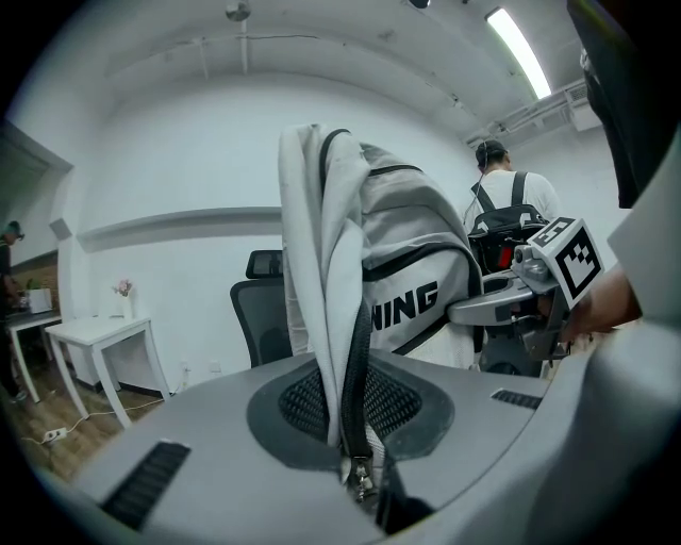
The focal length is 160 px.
Distance of the spot at pixel (209,333) relative to the spot at pixel (204,234)? [inches] Use a full sentence.
Answer: The real-world distance between the spot at pixel (204,234) and the spot at pixel (209,333) is approximately 26.7 in.
Of the spot at pixel (209,333) and the spot at pixel (241,304), which one is farther from the camera? Use a full sentence.
Answer: Of the spot at pixel (241,304) and the spot at pixel (209,333), the one with the larger depth is the spot at pixel (209,333).
Of the spot at pixel (275,343) and the spot at pixel (470,154), which is a longer way from the camera? Use a full sentence.
Answer: As for the spot at pixel (275,343) and the spot at pixel (470,154), the farther away is the spot at pixel (470,154).
